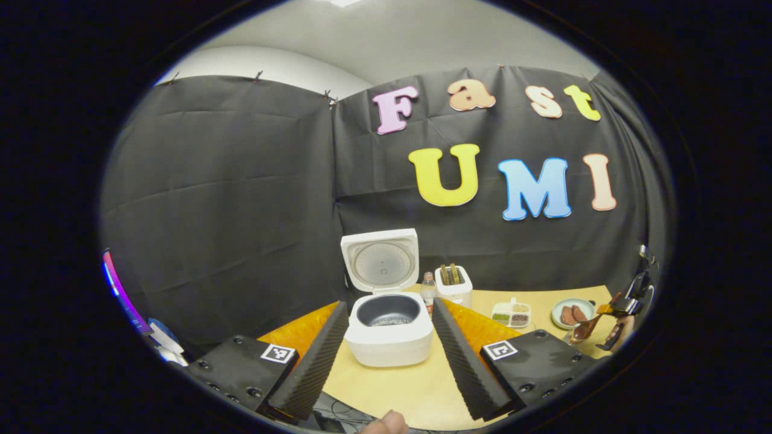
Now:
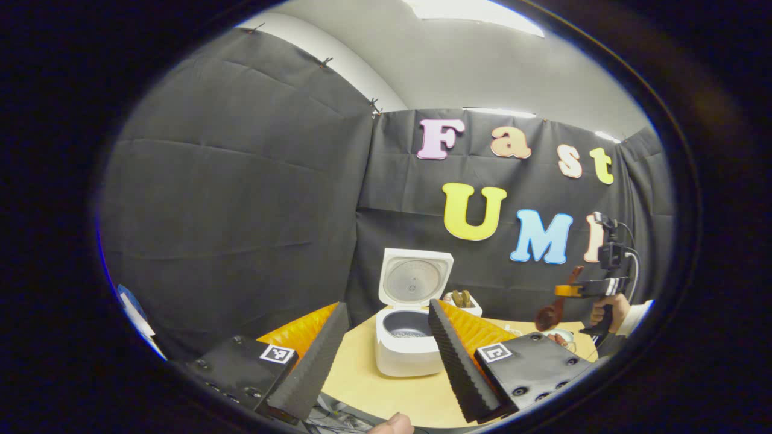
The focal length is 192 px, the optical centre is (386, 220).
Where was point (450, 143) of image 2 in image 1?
[407, 112]
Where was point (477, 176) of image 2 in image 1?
[443, 137]
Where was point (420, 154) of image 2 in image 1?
[380, 130]
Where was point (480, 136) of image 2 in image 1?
[436, 96]
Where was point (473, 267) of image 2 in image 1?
[464, 234]
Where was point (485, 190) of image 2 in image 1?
[454, 150]
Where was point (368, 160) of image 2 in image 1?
[334, 150]
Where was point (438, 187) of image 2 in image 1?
[405, 158]
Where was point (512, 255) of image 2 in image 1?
[506, 215]
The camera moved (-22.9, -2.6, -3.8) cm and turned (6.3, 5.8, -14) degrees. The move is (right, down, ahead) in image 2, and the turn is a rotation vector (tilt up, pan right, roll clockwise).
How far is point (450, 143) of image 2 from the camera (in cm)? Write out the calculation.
In image 1: (407, 112)
Lens distortion: too large to triangulate
Estimated depth ≈ 109.7 cm
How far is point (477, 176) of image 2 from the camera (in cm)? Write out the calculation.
In image 1: (443, 137)
Lens distortion: too large to triangulate
Estimated depth ≈ 100.1 cm
